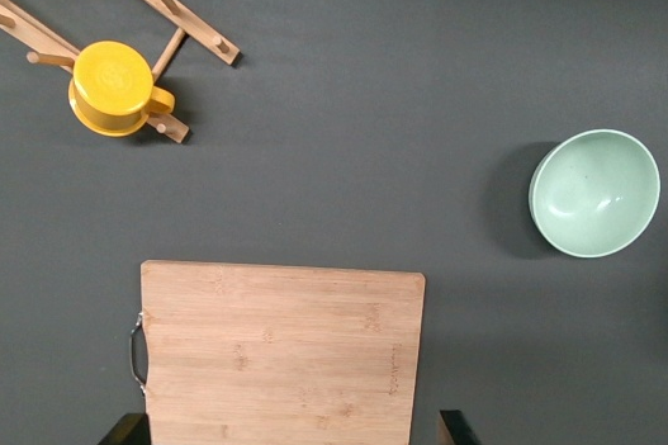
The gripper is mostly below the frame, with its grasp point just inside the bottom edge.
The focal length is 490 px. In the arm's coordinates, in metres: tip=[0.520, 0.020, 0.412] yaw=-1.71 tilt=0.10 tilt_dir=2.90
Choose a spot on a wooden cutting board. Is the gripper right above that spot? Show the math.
Wooden cutting board: at (274, 359)
Spot straight below the gripper: (321, 243)
Error right in the image ≈ -0.060 m
Error up in the image ≈ -0.139 m
Image right, in the arm's axes = (cos(yaw), sin(yaw)) = (cos(-1.71), sin(-1.71)) = (-0.139, -0.990)
Image up, in the arm's axes = (-sin(yaw), cos(yaw)) = (0.990, -0.139)
Move = error right * image right + error up * image up = -0.060 * (-0.139, -0.990) + (-0.139) * (0.990, -0.139) = (-0.129, 0.079) m
Target = tip + move = (0.520, 0.020) + (-0.129, 0.079) = (0.391, 0.099) m
Length of the move = sqrt((-0.129)^2 + 0.079^2) = 0.151 m
Lined up (within 0.02 m)? 0.151 >= 0.02, so no
